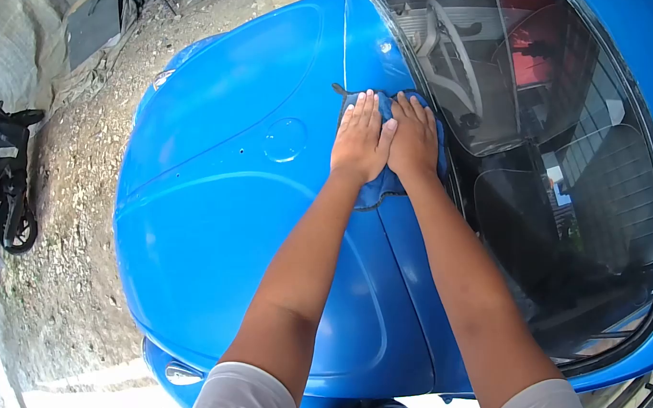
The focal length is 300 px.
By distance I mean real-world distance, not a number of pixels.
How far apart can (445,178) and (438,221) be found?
0.454 ft

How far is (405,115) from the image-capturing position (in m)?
0.489

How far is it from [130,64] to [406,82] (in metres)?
2.295

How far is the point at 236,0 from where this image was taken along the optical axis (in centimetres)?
181.3

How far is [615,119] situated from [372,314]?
515mm

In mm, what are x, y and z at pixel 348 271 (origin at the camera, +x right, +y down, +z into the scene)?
(40, 130, 554)

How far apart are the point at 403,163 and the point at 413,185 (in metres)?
0.043

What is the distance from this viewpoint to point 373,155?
48.1 cm

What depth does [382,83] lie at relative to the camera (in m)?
0.552

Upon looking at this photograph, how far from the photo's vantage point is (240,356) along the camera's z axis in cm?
26.0

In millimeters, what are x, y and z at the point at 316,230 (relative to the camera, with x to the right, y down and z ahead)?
(-13, 33, 362)

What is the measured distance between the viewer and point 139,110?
0.961 meters

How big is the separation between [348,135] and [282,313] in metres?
0.336

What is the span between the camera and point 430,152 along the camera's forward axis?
47.1 cm

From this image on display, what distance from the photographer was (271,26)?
712 mm

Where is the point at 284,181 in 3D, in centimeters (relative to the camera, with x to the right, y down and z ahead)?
(-8.1, -4.3, 56.5)

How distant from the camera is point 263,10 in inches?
69.30

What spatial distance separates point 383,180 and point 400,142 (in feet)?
0.248
